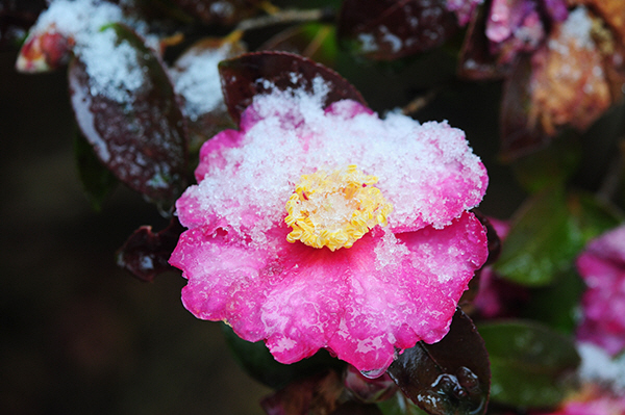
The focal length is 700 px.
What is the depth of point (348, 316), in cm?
11.9
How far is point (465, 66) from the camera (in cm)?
16.5
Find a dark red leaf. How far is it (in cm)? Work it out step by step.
Position in the image: (133, 125)
Edge pixels: (106, 29), (171, 202)
Apparent size = √((171 − 106)² + (202 − 29)²) = 185 px
True size ≈ 4.0 cm
Depth = focal length × true size / apparent size = 700 × 4.0 / 185 = 15.1 cm
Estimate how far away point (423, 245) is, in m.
0.125
